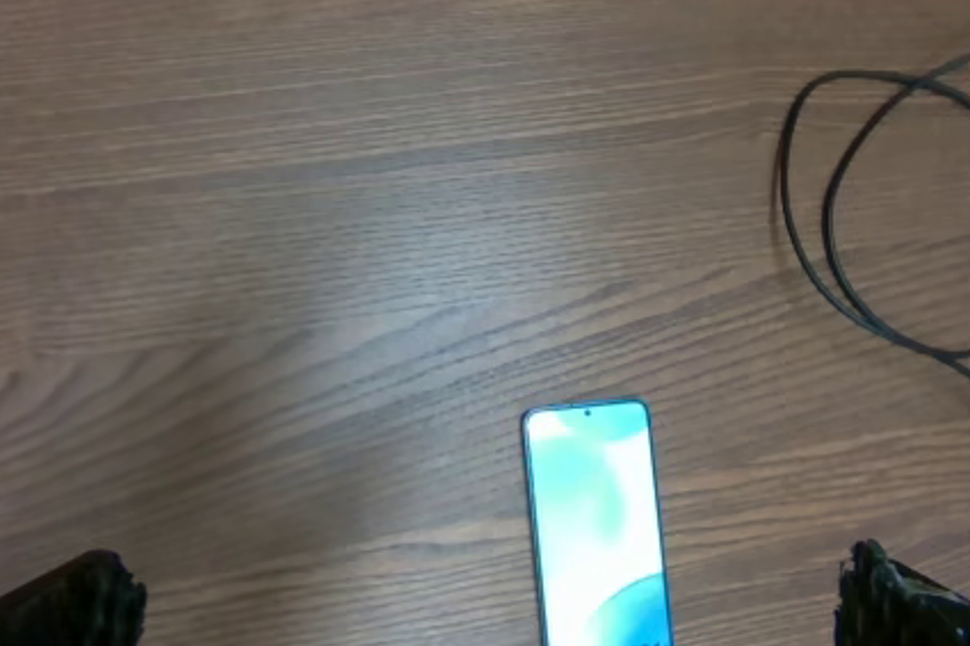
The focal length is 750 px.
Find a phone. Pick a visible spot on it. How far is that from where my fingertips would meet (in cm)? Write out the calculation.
Where the fingertips would meet: at (488, 590), depth ≈ 9.5 cm
Phone: at (587, 439), depth ≈ 42.4 cm
Ahead = object depth − fingertip depth = 42.4 − 9.5 = 32.9 cm
Right of the fingertips ≈ 5.3 cm
Down from the fingertips ≈ 3.0 cm
Distance = √(ahead² + right² + down²) = √(32.9² + 5.3² + 3.0²) = 33.5 cm
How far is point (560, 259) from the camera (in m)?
0.439
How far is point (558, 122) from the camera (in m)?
0.446
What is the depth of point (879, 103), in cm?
49.6
